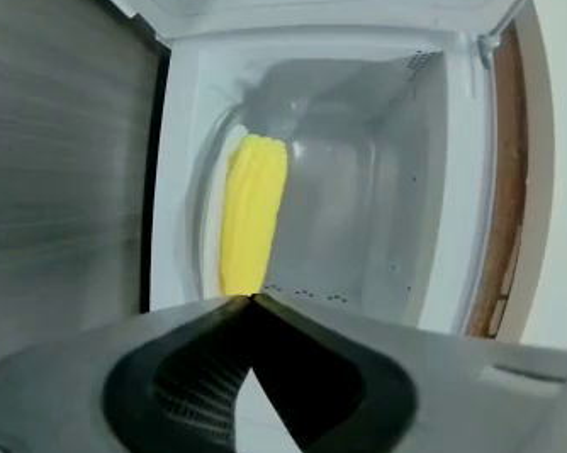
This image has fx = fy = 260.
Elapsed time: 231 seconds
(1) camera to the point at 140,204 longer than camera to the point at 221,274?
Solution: No.
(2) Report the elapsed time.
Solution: The elapsed time is 231 seconds.
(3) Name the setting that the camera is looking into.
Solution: Inside a white, box-like appliance compartment
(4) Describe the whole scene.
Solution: A gripper with black fingers reaches toward a white compartment that looks like the inside of an appliance. A yellow corn cob rests on something white and curved at the left side of the compartment, and the rest of it looks empty. A grey surface is at the left, and a strip of brown is visible at the right.
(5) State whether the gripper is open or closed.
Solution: The gripper looks closed, with its black fingertips meeting at the front.
